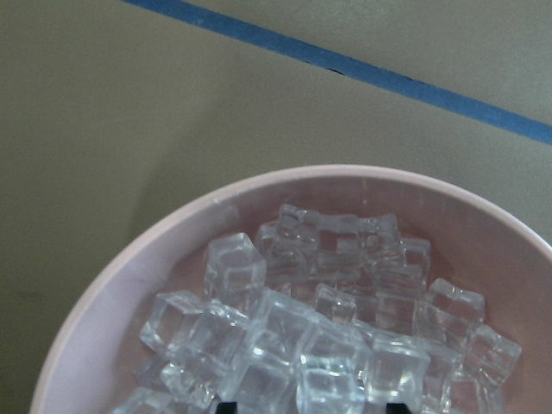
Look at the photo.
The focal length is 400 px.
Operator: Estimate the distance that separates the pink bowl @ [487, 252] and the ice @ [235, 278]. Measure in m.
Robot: About 0.103 m.
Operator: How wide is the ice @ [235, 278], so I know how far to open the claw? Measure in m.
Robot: About 0.027 m.
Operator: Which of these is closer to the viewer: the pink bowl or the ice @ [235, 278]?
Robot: The pink bowl.
